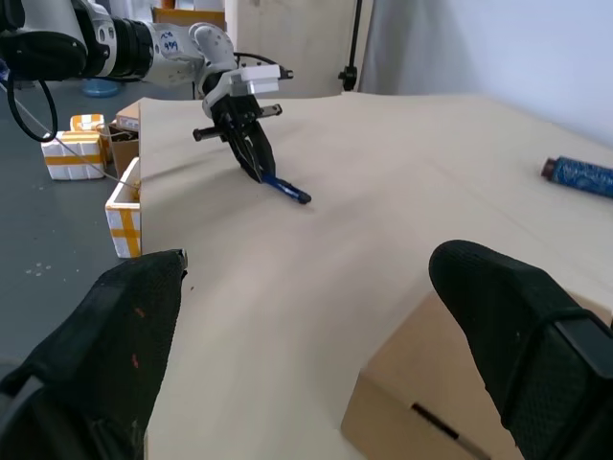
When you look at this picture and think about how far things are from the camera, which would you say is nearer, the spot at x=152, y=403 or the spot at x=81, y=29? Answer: The spot at x=152, y=403
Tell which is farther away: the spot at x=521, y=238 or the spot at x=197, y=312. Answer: The spot at x=521, y=238
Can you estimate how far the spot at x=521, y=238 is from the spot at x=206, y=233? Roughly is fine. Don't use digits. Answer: Three hundred forty-two millimetres
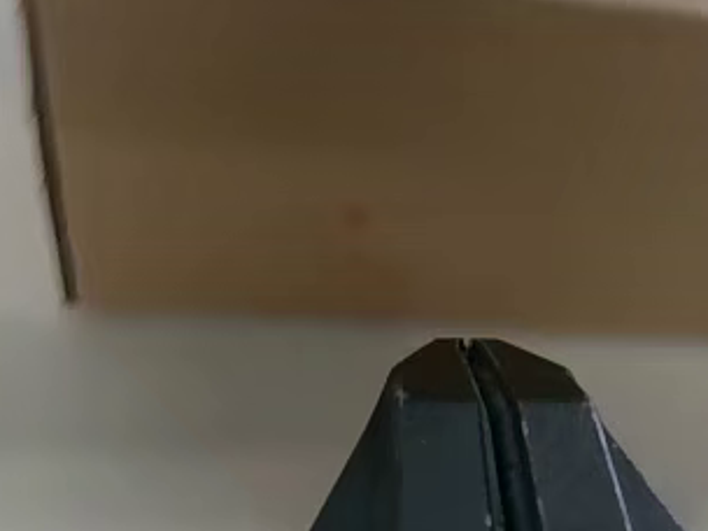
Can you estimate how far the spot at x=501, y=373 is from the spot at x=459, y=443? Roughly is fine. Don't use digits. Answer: Thirteen millimetres
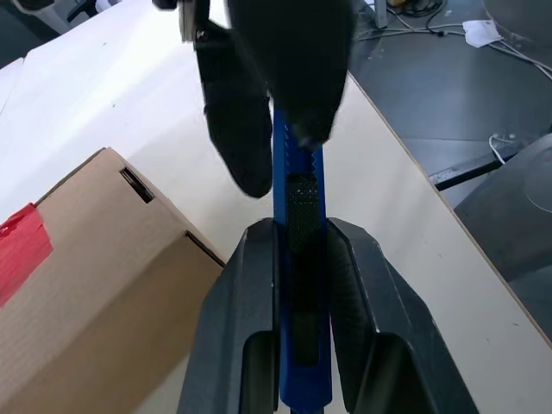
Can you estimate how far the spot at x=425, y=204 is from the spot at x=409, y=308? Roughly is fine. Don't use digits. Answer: One hundred fifty-four millimetres
